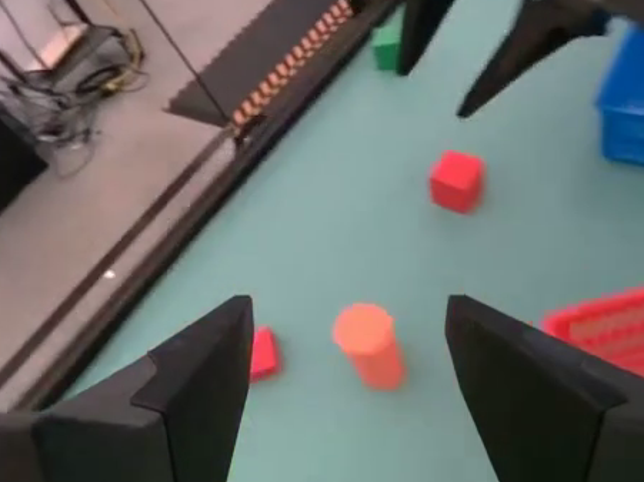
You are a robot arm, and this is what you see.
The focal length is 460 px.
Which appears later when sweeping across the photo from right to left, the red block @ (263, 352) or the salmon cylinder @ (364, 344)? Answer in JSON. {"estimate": "the red block"}
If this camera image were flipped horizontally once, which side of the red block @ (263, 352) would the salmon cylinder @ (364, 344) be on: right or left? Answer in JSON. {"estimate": "left"}
